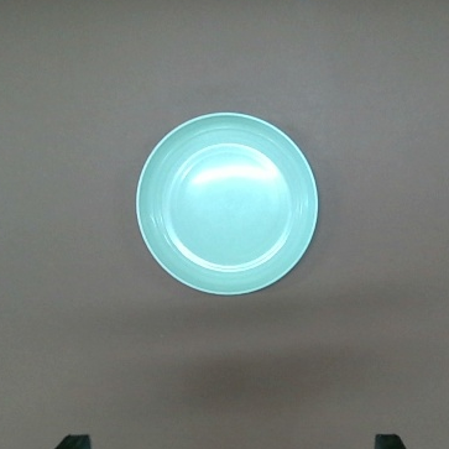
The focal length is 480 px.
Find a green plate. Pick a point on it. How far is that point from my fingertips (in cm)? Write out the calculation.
Where the fingertips would meet: at (234, 445), depth ≈ 16.4 cm
Green plate: at (226, 189), depth ≈ 54.0 cm
Forward = object depth - fingertip depth = 54.0 - 16.4 = 37.6 cm
Right of the fingertips ≈ -3.2 cm
Down from the fingertips ≈ -14.5 cm
Distance = √(forward² + right² + down²) = √(37.6² + (-3.2)² + (-14.5)²) = 40.4 cm
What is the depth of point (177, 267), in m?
0.54
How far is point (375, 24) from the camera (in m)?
0.53
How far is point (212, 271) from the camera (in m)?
0.54
